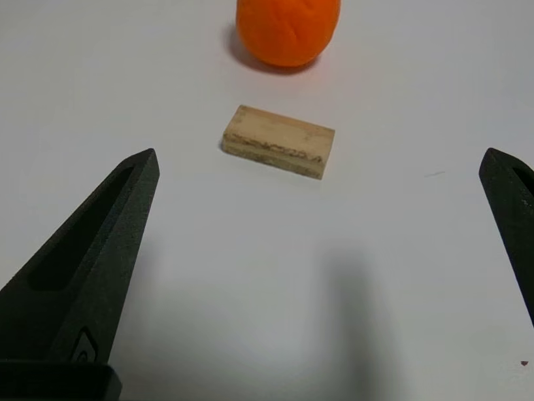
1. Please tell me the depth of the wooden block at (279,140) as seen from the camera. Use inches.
approx. 9.8 inches
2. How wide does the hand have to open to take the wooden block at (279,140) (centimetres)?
approx. 3.2 centimetres
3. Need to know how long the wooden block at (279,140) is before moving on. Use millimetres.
approx. 63 millimetres
